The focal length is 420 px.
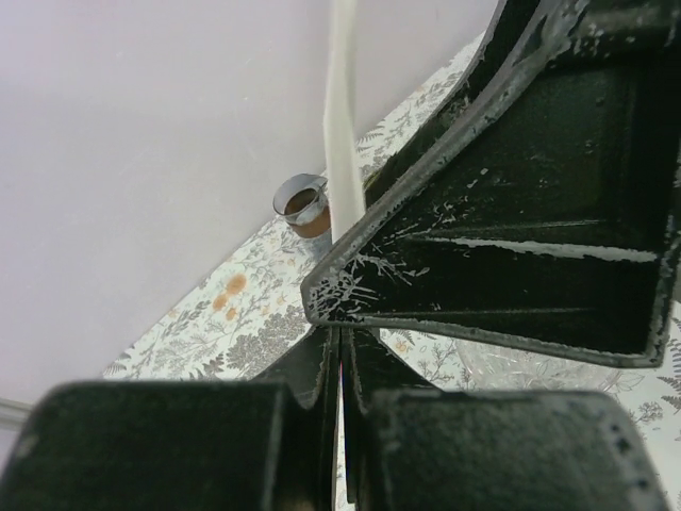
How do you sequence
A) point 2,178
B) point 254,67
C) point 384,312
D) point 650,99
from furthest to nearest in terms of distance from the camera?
point 254,67 → point 2,178 → point 384,312 → point 650,99

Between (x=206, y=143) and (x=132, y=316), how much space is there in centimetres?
32.7

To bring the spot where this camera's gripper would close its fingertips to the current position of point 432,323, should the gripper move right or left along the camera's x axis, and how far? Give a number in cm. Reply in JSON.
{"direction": "right", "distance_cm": 2.3}

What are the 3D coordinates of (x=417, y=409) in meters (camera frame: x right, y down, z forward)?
(0.006, 0.012, 0.033)

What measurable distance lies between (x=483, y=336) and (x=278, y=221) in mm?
674

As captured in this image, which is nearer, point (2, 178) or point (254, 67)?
point (2, 178)

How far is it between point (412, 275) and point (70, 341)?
2.459 ft

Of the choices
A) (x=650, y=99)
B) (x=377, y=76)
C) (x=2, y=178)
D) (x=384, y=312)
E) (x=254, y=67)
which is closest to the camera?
(x=650, y=99)

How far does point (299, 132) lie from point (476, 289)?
661mm

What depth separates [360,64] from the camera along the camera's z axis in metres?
0.705

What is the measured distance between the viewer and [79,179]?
558 millimetres

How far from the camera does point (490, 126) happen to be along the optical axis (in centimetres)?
8.1

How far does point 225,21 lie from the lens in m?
0.559

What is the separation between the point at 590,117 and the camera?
78 millimetres

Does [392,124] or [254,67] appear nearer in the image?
[254,67]

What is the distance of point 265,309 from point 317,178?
8.85 inches

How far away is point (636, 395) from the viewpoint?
0.401 metres

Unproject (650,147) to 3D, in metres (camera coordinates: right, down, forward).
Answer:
(0.055, -0.020, 0.075)

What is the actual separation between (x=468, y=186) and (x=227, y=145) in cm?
62.3

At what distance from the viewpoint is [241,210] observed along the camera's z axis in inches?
28.56

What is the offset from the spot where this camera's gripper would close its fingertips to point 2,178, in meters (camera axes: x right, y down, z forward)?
(-0.423, -0.116, 0.360)

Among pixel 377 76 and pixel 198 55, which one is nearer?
pixel 198 55

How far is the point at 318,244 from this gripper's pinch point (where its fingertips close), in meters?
0.462

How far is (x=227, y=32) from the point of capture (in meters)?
0.568

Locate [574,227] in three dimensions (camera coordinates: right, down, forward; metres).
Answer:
(0.047, -0.006, 0.086)

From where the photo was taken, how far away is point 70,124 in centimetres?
52.1

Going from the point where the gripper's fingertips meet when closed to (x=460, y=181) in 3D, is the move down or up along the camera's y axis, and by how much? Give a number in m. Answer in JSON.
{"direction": "up", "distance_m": 0.036}
